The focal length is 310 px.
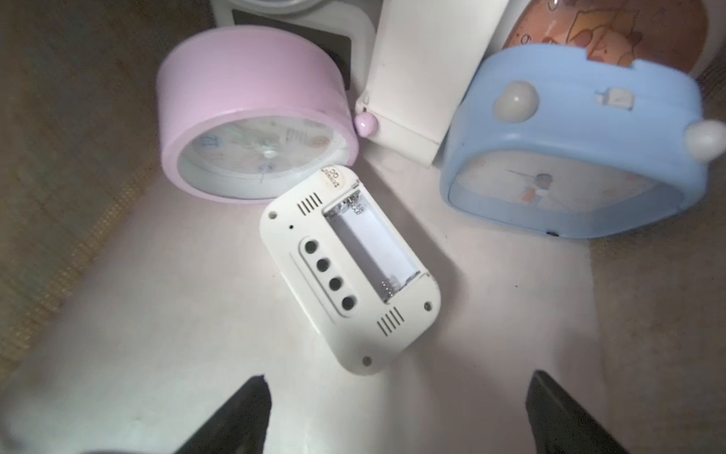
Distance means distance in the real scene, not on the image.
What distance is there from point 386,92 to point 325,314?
0.344 feet

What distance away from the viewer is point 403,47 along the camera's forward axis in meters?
0.137

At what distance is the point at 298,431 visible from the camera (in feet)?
0.482

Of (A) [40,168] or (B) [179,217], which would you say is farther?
(B) [179,217]

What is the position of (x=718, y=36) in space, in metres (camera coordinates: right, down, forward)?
(0.133, -0.066, 0.105)

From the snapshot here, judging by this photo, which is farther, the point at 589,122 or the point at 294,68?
the point at 294,68

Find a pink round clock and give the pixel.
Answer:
(254, 118)

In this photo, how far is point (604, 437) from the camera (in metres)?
0.064

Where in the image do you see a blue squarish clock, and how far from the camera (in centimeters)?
(572,151), 9.6 centimeters

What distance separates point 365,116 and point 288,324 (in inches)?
4.24

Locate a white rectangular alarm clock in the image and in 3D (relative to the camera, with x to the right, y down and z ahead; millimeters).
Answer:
(349, 270), at (-6, 19, 142)

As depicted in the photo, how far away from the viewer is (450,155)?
0.436 feet

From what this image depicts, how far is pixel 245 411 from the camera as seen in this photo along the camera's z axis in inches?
3.37

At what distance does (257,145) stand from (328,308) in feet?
0.267

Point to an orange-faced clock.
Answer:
[614,13]

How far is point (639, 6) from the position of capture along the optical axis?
0.350ft

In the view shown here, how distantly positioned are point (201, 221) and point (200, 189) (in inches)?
0.96

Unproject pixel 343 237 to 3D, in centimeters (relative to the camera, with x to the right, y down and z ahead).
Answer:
(-0.9, 0.5, 15.5)

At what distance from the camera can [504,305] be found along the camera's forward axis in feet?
0.537

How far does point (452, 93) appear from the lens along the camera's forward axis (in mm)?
140

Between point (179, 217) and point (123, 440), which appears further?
point (179, 217)
